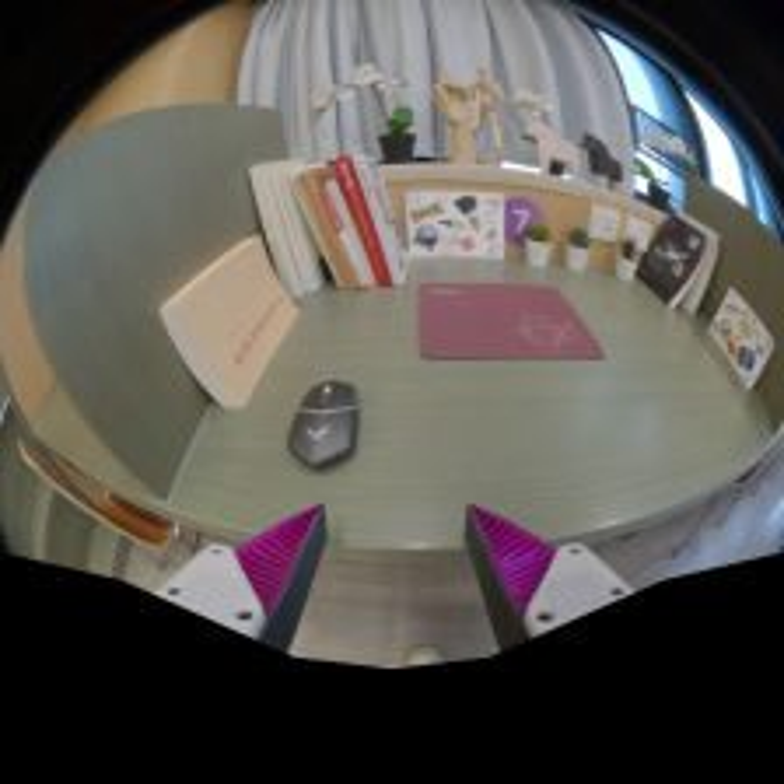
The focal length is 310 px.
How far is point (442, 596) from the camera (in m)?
0.815
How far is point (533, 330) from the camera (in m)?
0.398
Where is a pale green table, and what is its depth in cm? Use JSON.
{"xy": [596, 439], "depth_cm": 26.1}
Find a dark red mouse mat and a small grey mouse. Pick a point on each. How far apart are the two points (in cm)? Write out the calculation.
Dark red mouse mat: pixel (491, 323), depth ≈ 41.6 cm
Small grey mouse: pixel (327, 428), depth ≈ 27.3 cm
Offset across the image ≈ 24.0 cm
Depth offset = 41.6 − 27.3 = 14.3 cm
Straight-line distance = √(offset across the image² + depth offset²) = √(24.0² + 14.3²) = 27.9 cm
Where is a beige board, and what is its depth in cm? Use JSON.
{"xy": [232, 323], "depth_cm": 33.6}
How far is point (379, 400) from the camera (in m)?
0.329
